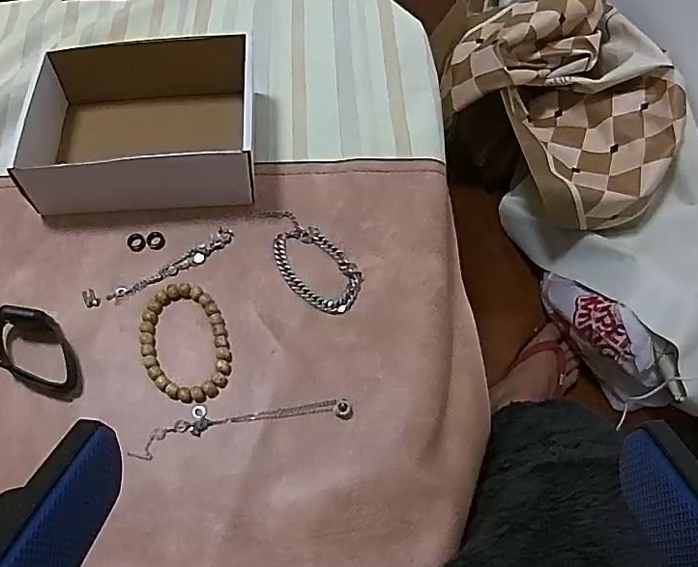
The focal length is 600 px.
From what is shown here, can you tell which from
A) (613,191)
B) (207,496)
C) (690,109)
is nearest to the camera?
(207,496)

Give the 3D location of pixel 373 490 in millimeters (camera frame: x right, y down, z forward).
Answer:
(15, 136, 377)

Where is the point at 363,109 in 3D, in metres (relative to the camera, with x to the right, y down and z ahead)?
(0.012, -0.150, 0.500)

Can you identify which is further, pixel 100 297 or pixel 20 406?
pixel 100 297

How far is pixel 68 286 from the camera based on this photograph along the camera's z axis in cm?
41.5

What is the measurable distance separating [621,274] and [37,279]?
70.0cm

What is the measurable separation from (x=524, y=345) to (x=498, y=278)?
12.2cm

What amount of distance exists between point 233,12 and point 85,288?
30.8 cm

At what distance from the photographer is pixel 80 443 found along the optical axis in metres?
0.097

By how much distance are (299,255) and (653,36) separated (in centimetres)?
84.4

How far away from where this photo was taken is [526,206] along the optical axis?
0.890 m

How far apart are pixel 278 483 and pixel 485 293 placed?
2.032ft

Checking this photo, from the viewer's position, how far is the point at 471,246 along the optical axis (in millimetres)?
954

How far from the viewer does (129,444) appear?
375 mm

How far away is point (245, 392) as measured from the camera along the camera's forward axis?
39.7 cm

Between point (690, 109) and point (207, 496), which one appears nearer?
point (207, 496)

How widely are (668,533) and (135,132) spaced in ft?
1.589

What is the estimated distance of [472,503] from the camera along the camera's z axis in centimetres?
41.5

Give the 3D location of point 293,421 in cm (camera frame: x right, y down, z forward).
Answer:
(-3.7, 9.3, 39.2)

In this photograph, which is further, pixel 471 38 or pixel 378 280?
pixel 471 38

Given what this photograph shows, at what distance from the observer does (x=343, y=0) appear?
21.56 inches

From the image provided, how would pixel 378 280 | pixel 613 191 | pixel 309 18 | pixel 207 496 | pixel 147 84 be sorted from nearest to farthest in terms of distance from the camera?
pixel 207 496 → pixel 378 280 → pixel 147 84 → pixel 309 18 → pixel 613 191

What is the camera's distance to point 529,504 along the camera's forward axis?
35.4cm
